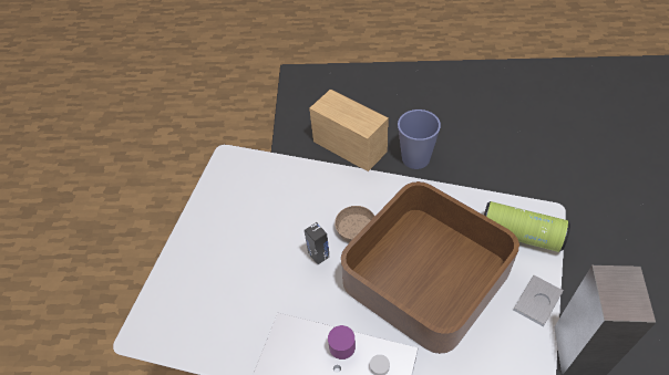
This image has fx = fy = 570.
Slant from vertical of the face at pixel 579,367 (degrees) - 0°
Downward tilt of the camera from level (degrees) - 51°
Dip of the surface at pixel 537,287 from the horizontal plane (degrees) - 0°
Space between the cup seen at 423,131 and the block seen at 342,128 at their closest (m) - 0.019 m
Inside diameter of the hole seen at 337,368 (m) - 0.012 m
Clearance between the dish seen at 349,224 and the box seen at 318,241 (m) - 0.033 m
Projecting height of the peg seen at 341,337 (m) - 0.032 m
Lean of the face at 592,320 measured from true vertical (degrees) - 0°
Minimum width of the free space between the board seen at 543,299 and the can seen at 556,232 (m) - 0.050 m
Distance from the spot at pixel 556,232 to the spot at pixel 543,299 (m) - 0.107 m
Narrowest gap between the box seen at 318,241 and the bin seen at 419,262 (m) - 0.038 m
